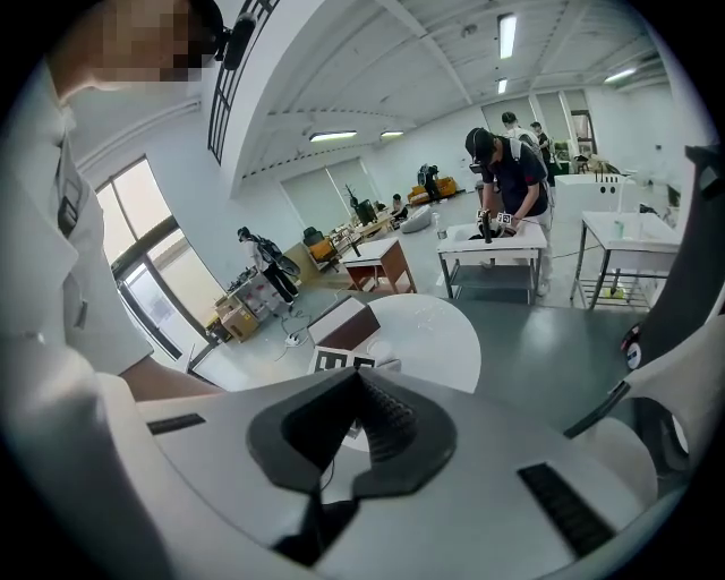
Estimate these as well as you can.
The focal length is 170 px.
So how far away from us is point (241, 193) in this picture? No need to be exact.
Roughly 3.10 m.

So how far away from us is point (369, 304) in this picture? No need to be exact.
Roughly 0.67 m.

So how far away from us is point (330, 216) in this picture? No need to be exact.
Roughly 4.79 m.

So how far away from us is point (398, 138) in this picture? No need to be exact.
Roughly 4.85 m.

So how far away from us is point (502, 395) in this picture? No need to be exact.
Roughly 0.64 m.

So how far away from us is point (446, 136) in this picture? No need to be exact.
Roughly 3.97 m.

